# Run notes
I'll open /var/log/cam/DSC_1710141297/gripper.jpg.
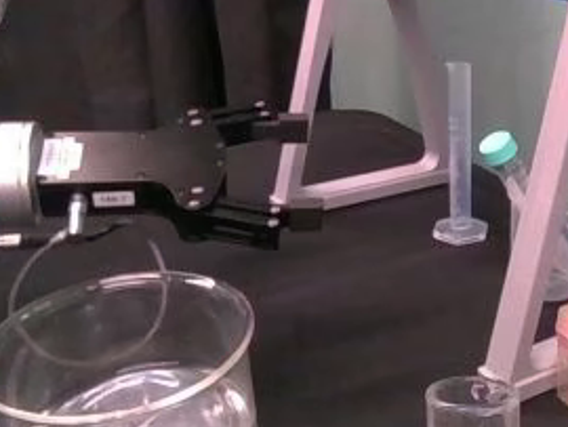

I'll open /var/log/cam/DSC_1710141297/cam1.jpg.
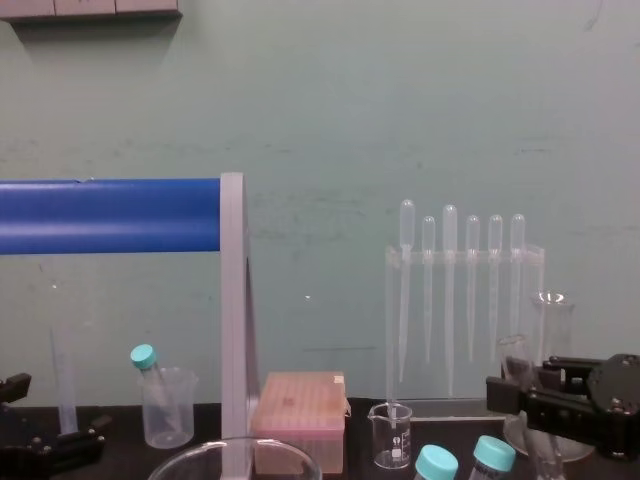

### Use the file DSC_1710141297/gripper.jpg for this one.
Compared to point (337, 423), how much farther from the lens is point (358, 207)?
10 in.

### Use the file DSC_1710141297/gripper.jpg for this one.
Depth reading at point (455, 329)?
20 in.

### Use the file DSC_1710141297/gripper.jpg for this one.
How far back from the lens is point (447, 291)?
22 in.

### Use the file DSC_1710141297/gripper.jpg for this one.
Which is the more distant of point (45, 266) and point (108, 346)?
Point (45, 266).

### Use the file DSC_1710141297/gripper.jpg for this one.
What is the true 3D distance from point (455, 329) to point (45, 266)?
12 in.

